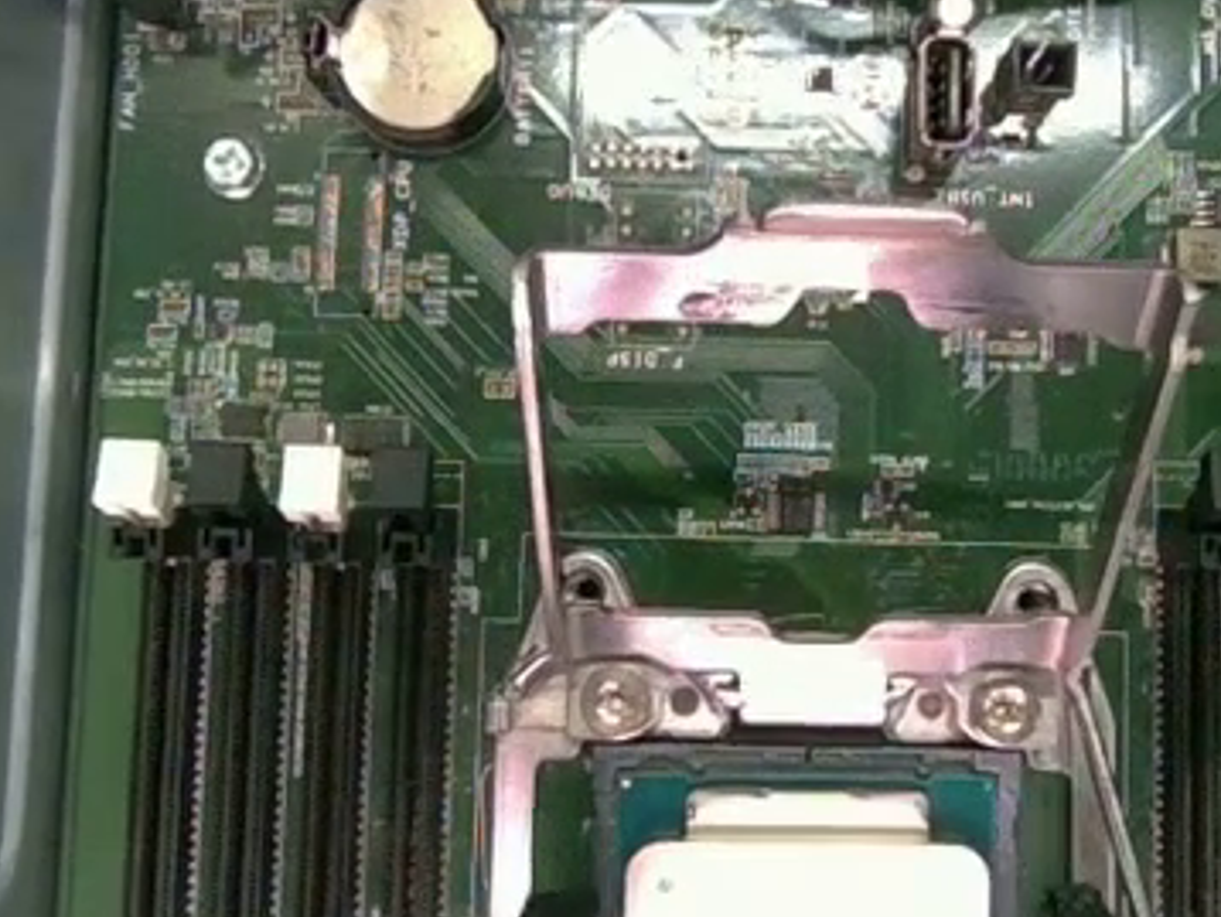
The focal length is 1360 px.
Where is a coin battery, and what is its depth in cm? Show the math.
Pixel: (414, 63)
Endpoints: (348, 111), (493, 15)
Span in pixels = sqrt((493 - 348)^2 + (111 - 15)^2) = 174 px
Actual span: about 2.1 cm
Distance from the camera = focal length * actual span / span in pixels = 1360 * 2.1 / 174 = 16.4 cm
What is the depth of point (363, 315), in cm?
17.0
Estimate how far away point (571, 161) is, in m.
0.17
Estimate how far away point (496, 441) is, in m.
0.17
